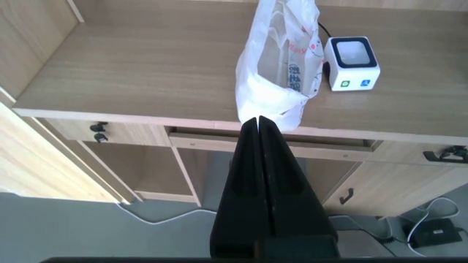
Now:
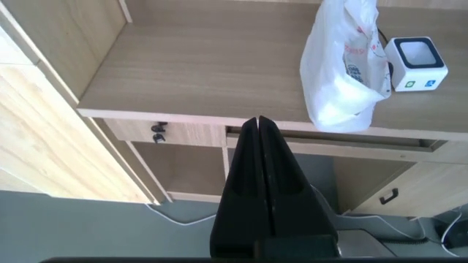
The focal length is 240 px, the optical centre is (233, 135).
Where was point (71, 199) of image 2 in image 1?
[42, 199]
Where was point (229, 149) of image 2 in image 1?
[178, 148]
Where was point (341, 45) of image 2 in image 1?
[260, 45]
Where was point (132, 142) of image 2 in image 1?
[84, 142]
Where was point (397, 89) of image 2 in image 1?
[333, 88]
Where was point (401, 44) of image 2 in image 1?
[338, 43]
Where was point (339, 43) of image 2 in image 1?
[257, 42]
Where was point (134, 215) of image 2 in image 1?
[104, 215]
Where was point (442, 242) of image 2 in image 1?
[408, 242]
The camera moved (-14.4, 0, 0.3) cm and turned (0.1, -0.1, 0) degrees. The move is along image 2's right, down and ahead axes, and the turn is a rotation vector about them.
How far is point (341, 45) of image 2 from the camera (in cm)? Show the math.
Same point in image 1: (260, 45)
Lens distortion: small
Without the rotation = (260, 45) rotated by (-0.1, 0.1, 0) degrees = (260, 45)
Disparity in x = 260 - 341 = -81 px
Pixels from centre = 260 - 233 = 27 px
Depth = (focal length * move right - pixels from centre * move ahead) / disparity = (240 * (-14.4) - 27 * 0.3) / (-81) = (-3456 - 8.1) / (-81) = -3464.1 / (-81) = 42.8 cm
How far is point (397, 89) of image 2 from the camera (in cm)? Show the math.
Same point in image 1: (333, 88)
Lens distortion: small
Without the rotation = (333, 88) rotated by (-0.1, 0.1, 0) degrees = (333, 88)
Disparity in x = 333 - 397 = -64 px
Pixels from centre = 333 - 233 = 100 px
Depth = (focal length * move right - pixels from centre * move ahead) / disparity = (240 * (-14.4) - 100 * 0.3) / (-64) = (-3456 - 30) / (-64) = -3486 / (-64) = 54.5 cm
